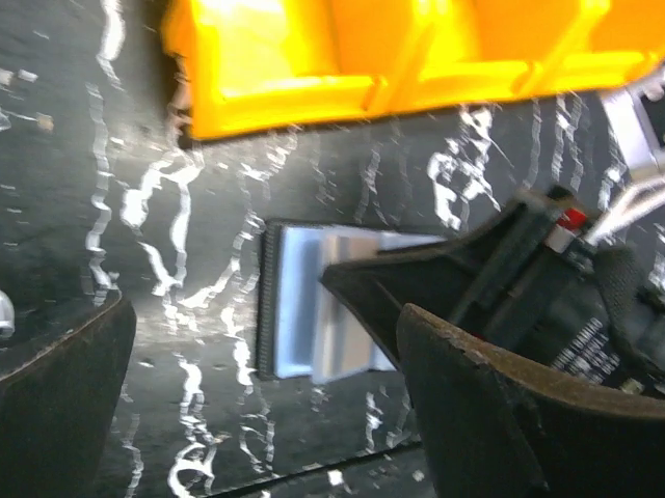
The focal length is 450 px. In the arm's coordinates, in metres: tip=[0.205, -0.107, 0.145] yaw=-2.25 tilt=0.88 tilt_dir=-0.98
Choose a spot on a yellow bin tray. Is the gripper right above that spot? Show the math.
Yellow bin tray: pixel (294, 61)
Spot straight below the gripper: (193, 272)
Error right in the picture ≈ 0.062 m
Error up in the picture ≈ 0.130 m
Picture right, in the arm's axes = (cos(yaw), sin(yaw)) = (cos(-2.25), sin(-2.25)) = (-0.628, -0.778)
Picture up, in the arm's axes = (-sin(yaw), cos(yaw)) = (0.778, -0.628)
Move = error right · picture right + error up · picture up = 0.062 · (-0.628, -0.778) + 0.130 · (0.778, -0.628) = (0.062, -0.130) m
Target = tip + move = (0.205, -0.107) + (0.062, -0.130) = (0.267, -0.237) m
Length of the move = √(0.062² + (-0.130)²) = 0.144 m
Lined up (within 0.02 m)? 0.144 ≥ 0.02, so no
